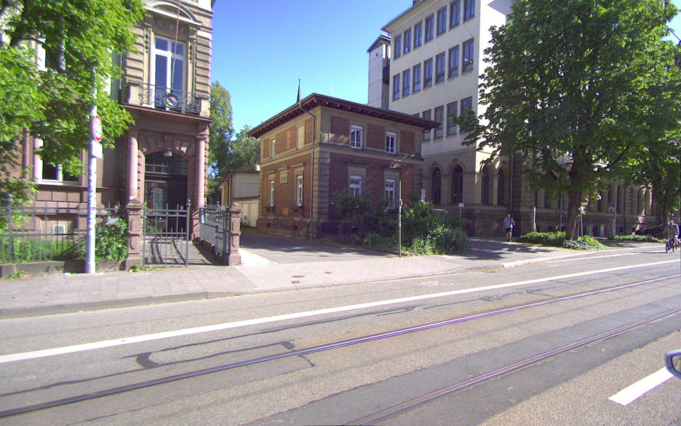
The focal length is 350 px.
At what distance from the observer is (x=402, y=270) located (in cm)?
1055

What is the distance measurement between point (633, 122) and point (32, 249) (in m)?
24.4

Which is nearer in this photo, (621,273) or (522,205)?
(621,273)

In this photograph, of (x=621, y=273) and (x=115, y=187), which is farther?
(x=115, y=187)

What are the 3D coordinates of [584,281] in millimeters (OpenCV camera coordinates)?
(5960, 1565, 8625)

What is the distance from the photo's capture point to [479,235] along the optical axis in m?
25.0

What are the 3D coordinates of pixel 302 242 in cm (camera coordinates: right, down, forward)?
(-189, 120, 1608)

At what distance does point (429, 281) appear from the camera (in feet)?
28.5

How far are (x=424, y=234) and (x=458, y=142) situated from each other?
49.0 feet

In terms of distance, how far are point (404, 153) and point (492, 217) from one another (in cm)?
999

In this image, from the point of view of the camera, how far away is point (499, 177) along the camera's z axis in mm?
28630

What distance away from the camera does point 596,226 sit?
113ft

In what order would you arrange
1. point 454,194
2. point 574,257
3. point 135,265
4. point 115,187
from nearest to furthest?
point 135,265, point 115,187, point 574,257, point 454,194

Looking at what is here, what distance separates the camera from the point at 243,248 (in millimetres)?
12656

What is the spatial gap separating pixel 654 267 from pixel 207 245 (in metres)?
14.9

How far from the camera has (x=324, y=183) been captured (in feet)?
62.7

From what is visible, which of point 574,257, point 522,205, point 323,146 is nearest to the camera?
point 574,257

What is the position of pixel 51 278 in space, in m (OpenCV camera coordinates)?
(-6.11, 1.26, 7.32)

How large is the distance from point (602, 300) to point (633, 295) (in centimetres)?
110

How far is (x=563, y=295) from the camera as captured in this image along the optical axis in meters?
6.96

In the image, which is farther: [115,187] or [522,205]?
[522,205]

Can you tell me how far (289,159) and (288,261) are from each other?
41.0 ft

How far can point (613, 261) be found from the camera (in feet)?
43.5
